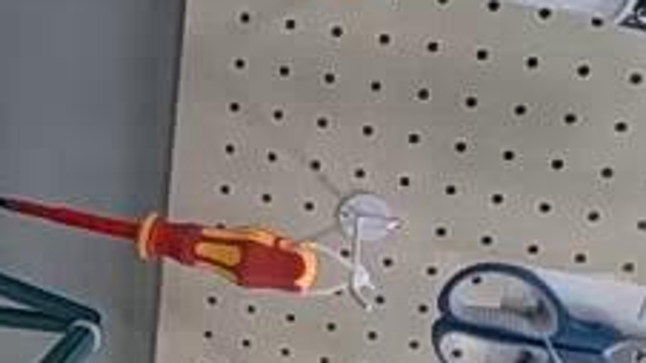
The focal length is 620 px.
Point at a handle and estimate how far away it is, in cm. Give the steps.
Location: (250, 255)
Edges: (142, 244), (315, 266)
Size in the image = sqrt((315 - 142)**2 + (266 - 244)**2) = 174 px
True size ~ 9.7 cm
Depth = focal length * true size / size in the image = 620 * 9.7 / 174 = 34.6 cm
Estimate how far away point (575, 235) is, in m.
0.383
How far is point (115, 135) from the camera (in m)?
0.461
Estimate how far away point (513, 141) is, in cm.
37.5
